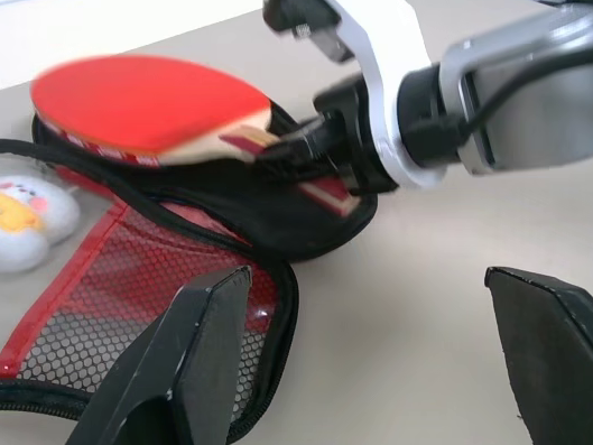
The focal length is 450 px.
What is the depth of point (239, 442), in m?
0.202
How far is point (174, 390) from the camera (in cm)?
6.0
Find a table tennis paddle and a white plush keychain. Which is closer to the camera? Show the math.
Table tennis paddle: pixel (207, 122), depth ~ 31.6 cm
White plush keychain: pixel (26, 213), depth ~ 24.4 cm
Comparison: 24.4 < 31.6
Closer: white plush keychain
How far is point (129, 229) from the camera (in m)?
0.264
